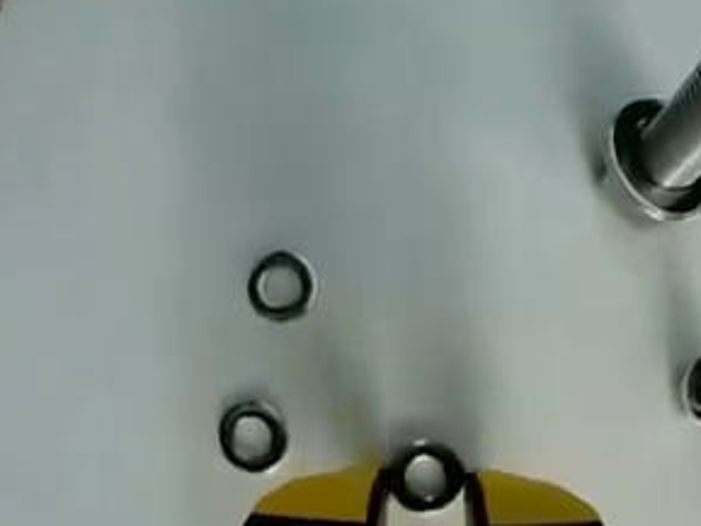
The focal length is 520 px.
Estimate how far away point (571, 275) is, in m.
0.139
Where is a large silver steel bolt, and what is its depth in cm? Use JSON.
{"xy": [663, 149], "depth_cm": 11.7}
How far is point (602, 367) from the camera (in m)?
0.132
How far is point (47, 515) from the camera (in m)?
0.120
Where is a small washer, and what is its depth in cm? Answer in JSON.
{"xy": [280, 287], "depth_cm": 13.9}
